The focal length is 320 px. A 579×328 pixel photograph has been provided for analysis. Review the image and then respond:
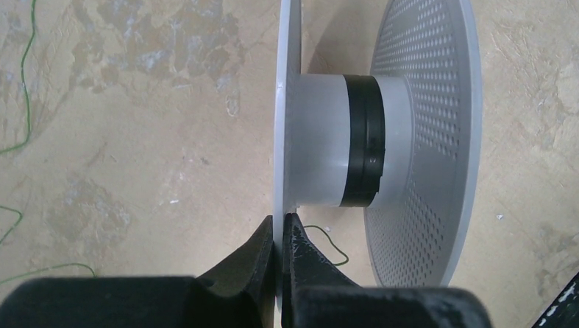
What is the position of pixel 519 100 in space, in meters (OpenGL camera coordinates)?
(0.210, 0.058, -0.279)

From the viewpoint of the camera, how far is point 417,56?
155 millimetres

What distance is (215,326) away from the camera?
0.044 meters

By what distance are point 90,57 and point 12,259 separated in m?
0.237

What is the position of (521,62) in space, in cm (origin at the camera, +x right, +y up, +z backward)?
(20.8, 9.1, -27.4)

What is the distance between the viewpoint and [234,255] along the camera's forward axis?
9.4 cm

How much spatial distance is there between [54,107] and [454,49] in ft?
1.173

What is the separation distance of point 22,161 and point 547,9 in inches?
20.45

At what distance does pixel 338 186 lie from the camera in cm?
16.8

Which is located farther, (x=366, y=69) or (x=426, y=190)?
(x=366, y=69)

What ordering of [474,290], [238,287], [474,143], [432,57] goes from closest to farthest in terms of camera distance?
[238,287], [474,143], [432,57], [474,290]

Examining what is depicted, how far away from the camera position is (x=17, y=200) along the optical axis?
337 mm

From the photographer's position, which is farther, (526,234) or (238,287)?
(526,234)

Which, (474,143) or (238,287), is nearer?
(238,287)

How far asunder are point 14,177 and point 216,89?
23.4 cm

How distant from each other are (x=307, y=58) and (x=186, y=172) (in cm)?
16.0

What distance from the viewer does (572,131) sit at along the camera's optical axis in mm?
278

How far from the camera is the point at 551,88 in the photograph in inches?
10.80

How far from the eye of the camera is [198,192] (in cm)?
31.9

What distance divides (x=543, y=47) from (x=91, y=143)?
0.434 m

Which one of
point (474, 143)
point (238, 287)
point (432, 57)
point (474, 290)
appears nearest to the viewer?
point (238, 287)

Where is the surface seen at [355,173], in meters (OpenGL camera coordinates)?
(0.035, -0.005, -0.164)

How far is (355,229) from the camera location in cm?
31.0
